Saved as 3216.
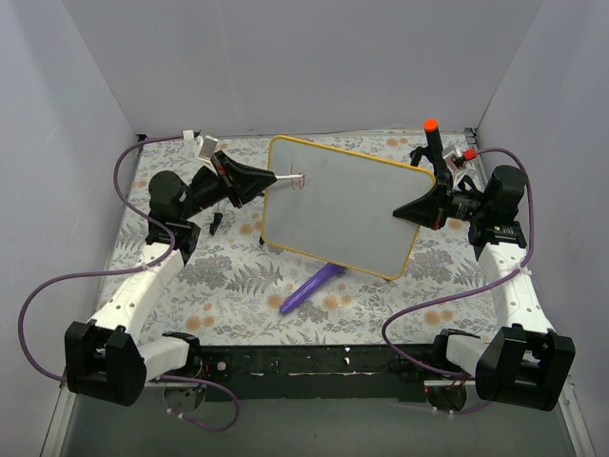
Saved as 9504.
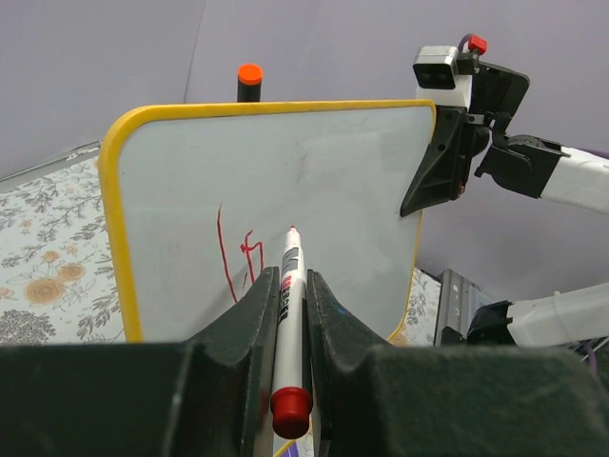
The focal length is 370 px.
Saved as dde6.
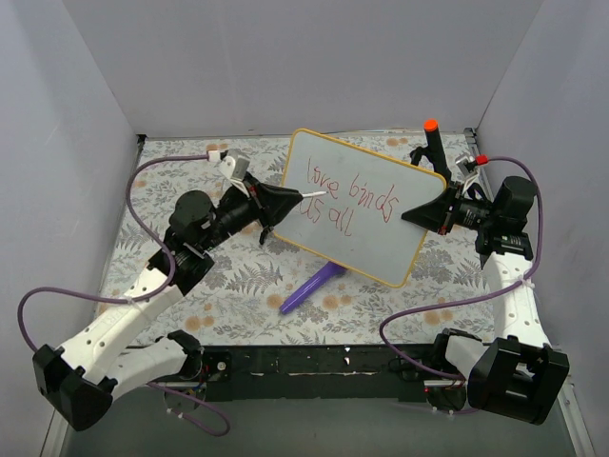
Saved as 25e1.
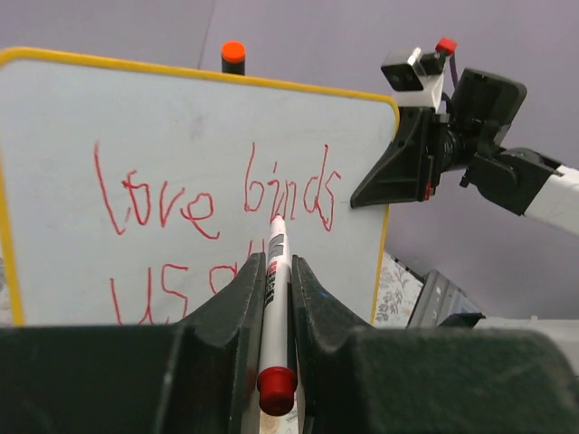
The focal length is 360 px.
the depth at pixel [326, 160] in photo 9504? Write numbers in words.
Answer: twenty-seven centimetres
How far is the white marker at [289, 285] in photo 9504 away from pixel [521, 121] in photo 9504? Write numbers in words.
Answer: sixty-eight centimetres
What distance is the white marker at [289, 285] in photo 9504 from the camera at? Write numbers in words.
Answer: fourteen centimetres
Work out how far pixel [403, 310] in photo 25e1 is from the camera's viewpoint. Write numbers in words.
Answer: sixty-eight centimetres
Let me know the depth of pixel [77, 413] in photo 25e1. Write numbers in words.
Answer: three centimetres
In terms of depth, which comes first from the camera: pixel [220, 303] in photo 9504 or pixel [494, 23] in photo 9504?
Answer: pixel [220, 303] in photo 9504
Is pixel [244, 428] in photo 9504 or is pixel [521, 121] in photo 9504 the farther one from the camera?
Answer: pixel [521, 121] in photo 9504
